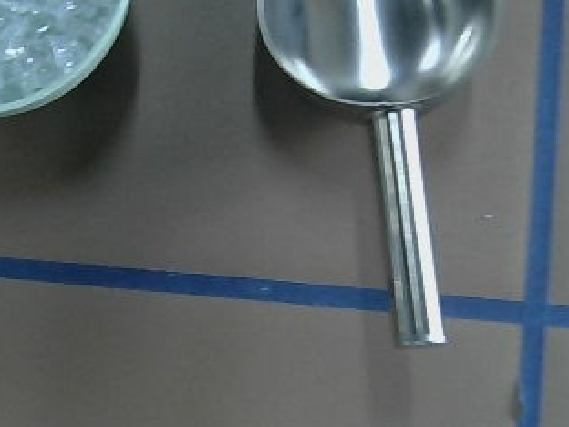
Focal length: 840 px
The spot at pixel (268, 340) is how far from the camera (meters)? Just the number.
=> 0.380
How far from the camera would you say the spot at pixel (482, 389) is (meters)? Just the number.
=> 0.380
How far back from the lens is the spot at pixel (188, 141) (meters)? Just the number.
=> 0.391
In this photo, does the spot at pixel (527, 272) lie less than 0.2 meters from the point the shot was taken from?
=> No
